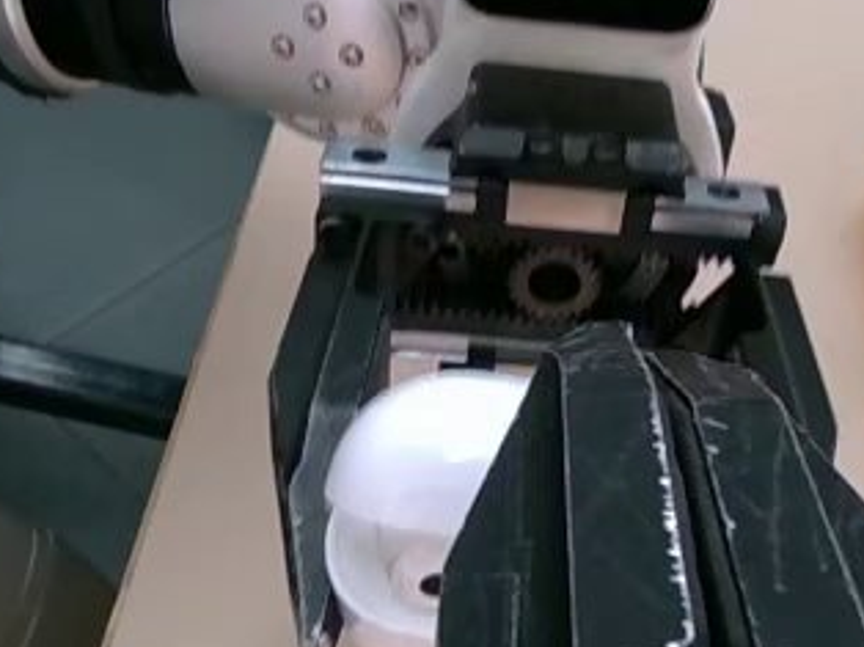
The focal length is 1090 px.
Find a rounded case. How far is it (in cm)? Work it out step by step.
Location: (394, 472)
Endpoints: (356, 646), (446, 372)
Apparent size = sqrt((446 - 356)**2 + (646 - 372)**2) = 288 px
Physical size ~ 3.6 cm
Depth = focal length * physical size / apparent size = 1090 * 3.6 / 288 = 13.6 cm
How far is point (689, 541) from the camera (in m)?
0.064
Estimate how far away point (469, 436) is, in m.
0.133
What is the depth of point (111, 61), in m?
0.274
